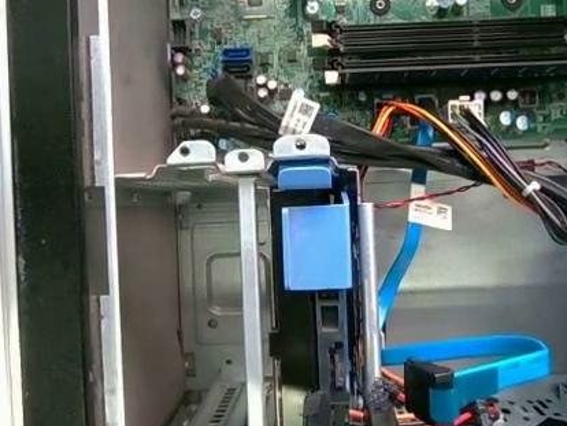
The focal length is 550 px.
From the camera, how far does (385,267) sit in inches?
12.25

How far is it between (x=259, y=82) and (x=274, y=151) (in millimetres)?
143

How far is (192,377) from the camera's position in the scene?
0.33 metres

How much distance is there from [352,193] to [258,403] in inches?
2.89

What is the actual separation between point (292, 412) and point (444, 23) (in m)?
0.22

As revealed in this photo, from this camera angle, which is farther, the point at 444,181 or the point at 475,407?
the point at 444,181

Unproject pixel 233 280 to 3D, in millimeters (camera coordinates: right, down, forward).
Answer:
(-29, 40, 326)

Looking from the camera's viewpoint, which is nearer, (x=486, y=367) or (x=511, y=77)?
(x=486, y=367)

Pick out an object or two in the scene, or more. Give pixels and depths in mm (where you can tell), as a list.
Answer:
- disk (317, 280): 168 mm
- metal drive cage (202, 280): 326 mm
- flat blue data cable (467, 355)

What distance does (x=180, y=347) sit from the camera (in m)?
0.31

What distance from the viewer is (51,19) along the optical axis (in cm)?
15.5

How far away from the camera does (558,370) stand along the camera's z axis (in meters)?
0.32

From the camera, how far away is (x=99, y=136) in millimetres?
161

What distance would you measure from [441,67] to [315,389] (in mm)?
174

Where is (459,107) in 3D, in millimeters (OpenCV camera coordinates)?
(92, -55, 277)

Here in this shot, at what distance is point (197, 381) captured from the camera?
0.33 m

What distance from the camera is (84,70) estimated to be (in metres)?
0.16

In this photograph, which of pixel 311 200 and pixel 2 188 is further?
pixel 2 188
